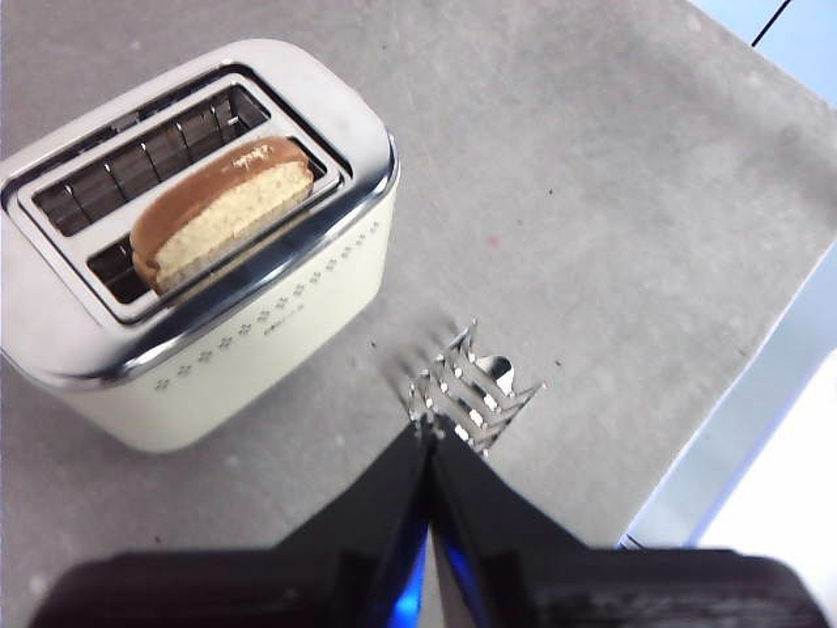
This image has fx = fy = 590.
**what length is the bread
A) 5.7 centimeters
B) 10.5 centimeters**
B

